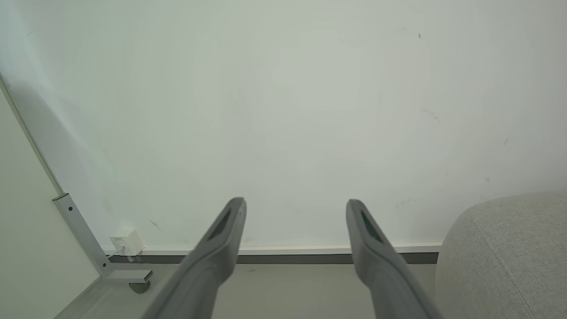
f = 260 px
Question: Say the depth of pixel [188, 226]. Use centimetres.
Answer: 88.1 cm

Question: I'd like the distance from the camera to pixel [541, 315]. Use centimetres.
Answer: 20.5 cm

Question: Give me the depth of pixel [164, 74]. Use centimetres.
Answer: 70.8 cm

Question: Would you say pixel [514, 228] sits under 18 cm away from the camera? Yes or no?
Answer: no

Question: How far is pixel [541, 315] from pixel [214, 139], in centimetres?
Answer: 71.9 cm

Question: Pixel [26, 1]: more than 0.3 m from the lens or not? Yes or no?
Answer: yes

